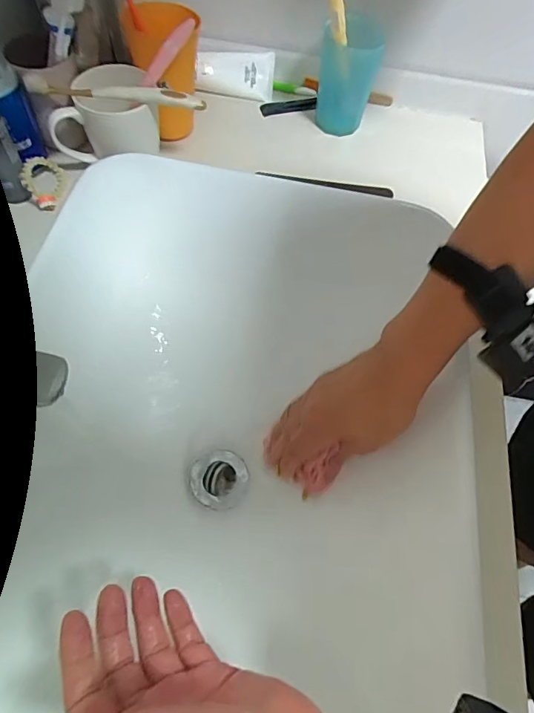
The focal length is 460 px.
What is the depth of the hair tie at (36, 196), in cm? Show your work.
Edge pixels: (43, 157), (43, 211)
Physical size ~ 6.0 cm
Size in the image = 211 - 157 = 54 px
Distance from the camera = focal length * physical size / size in the image = 460 * 6.0 / 54 = 51.1 cm
